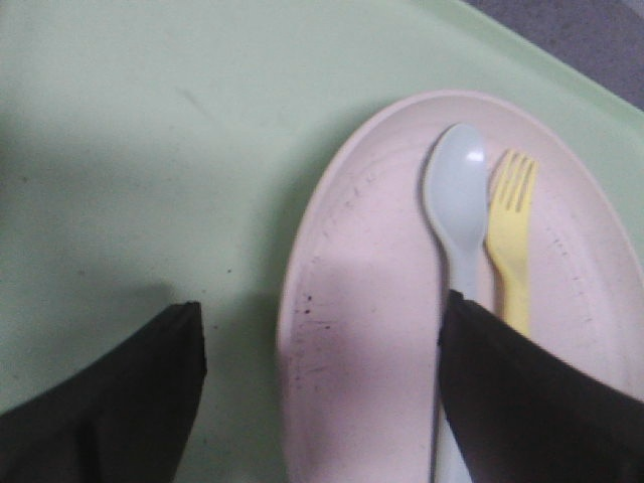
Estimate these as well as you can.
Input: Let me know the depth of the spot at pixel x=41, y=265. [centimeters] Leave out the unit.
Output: 12.4
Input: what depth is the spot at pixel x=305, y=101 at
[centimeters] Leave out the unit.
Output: 18.3
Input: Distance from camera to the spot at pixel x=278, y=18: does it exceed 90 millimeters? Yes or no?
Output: Yes.
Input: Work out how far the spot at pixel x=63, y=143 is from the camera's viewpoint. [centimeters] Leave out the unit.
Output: 13.3
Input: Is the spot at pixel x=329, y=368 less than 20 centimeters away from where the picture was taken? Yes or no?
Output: Yes.
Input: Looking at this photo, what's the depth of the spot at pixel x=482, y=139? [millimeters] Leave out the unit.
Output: 215
